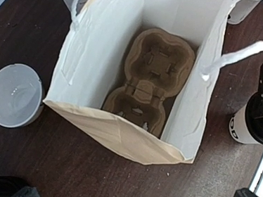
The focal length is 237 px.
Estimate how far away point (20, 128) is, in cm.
42.5
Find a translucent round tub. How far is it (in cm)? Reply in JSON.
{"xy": [15, 95], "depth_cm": 42.5}
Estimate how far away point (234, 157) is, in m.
0.405
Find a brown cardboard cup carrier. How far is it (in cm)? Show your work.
Location: (152, 75)
Opposite edges: (124, 66), (179, 92)
Size in pixels = sqrt((179 - 124)**2 + (92 - 66)**2) = 61 px
True size ~ 10.1 cm
Distance from the camera = focal length * true size / size in pixels = 237 * 10.1 / 61 = 39.2 cm
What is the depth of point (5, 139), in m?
0.417
